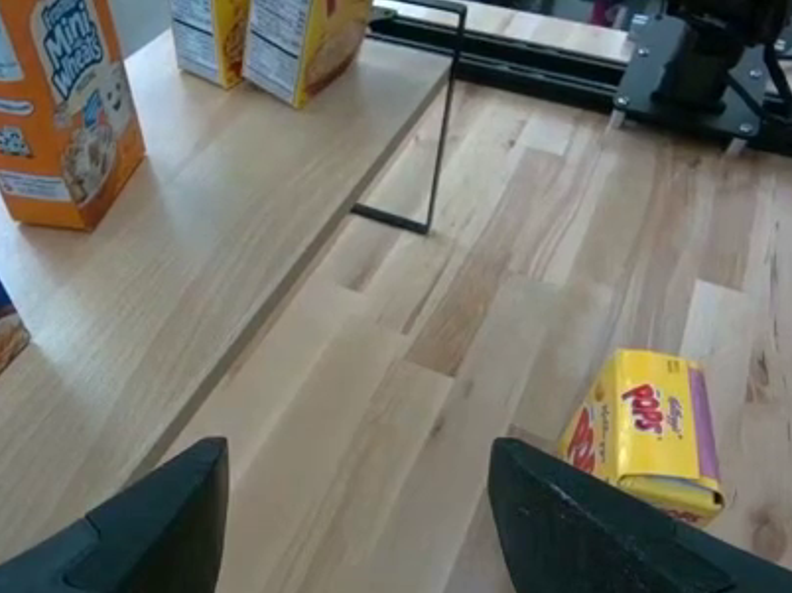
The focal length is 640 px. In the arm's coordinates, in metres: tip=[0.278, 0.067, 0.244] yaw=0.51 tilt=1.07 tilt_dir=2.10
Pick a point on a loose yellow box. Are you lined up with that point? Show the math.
Loose yellow box: pixel (659, 432)
Where the gripper would land if lowered straight down: below the image
Offset right in the image ≈ 0.129 m
Offset up in the image ≈ 0.092 m
Image right, in the arm's axes = (cos(yaw), sin(yaw)) = (cos(0.51), sin(0.51)) = (0.873, 0.488)
Image up, in the arm's axes = (-sin(yaw), cos(yaw)) = (-0.488, 0.873)
Move = offset right × image right + offset up × image up = 0.129 × (0.873, 0.488) + 0.092 × (-0.488, 0.873) = (0.068, 0.143) m
Goal = tip + move = (0.278, 0.067) + (0.068, 0.143) = (0.346, 0.210) m
Distance to move = √(0.068² + 0.143²) = 0.158 m
Lined up (within 0.02 m)? 0.158 ≥ 0.02, so no
